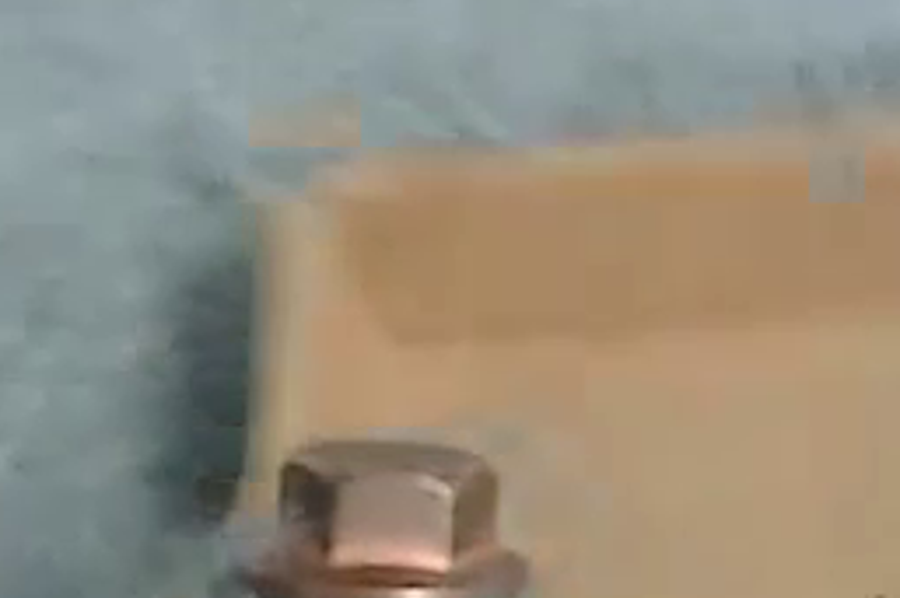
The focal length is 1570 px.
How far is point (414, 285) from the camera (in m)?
0.253
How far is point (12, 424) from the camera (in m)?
0.268
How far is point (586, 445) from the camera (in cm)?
25.3
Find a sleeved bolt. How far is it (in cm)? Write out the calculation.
Position in the image: (393, 529)
Edge pixels: (274, 529), (499, 529)
Size in pixels = 499 − 274 = 225 px
Real size ≈ 1.7 cm
Distance from the camera = focal length × real size ÷ size in pixels = 1570 × 1.7 ÷ 225 = 11.9 cm
